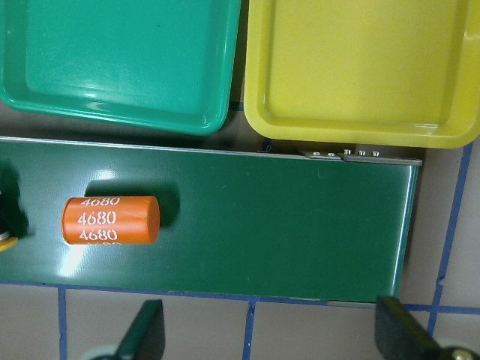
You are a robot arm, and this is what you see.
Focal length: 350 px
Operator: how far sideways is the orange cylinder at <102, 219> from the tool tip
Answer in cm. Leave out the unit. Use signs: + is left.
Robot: +14.2
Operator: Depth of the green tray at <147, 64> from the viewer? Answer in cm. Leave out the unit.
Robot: 38.9
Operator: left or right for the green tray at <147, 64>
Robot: left
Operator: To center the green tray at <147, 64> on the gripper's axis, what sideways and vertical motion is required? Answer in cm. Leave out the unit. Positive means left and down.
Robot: (+11.9, -16.7)
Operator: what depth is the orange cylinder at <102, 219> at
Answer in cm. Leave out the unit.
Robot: 32.3
